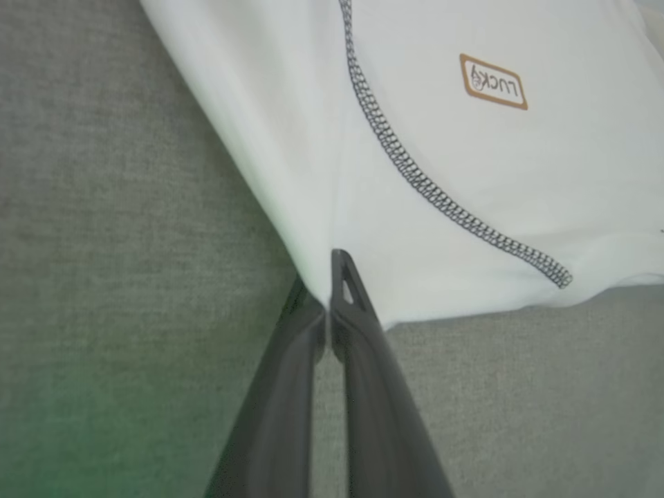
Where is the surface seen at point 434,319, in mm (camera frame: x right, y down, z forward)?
(39, 27, 132)

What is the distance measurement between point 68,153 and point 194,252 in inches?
1.54

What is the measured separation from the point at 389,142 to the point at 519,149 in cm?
8.0

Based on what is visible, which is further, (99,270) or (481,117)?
(481,117)

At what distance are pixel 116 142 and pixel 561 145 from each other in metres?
0.21

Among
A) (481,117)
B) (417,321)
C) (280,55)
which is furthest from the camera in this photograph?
(481,117)

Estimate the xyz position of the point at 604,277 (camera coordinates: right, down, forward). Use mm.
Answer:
(142, 15, 181)

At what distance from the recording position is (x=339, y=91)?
11.6 centimetres

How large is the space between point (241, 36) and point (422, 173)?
0.08 m

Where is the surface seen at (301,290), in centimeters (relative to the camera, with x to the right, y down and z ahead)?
(-0.8, 1.1, 9.2)

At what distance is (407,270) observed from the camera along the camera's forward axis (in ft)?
0.41

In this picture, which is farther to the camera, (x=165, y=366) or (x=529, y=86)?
(x=529, y=86)

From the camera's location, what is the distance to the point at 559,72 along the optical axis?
0.20 meters

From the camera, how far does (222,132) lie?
3.55 inches

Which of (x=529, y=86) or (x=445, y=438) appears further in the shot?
(x=529, y=86)

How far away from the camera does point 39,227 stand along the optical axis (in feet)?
0.25

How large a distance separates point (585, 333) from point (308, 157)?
187 millimetres

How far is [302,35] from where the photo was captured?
0.10 metres

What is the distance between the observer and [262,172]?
3.58 inches

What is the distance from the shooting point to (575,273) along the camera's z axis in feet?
0.54

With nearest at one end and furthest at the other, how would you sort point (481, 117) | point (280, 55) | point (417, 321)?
point (280, 55) < point (417, 321) < point (481, 117)

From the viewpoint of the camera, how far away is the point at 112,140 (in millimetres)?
84

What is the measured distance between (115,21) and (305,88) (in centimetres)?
5.5
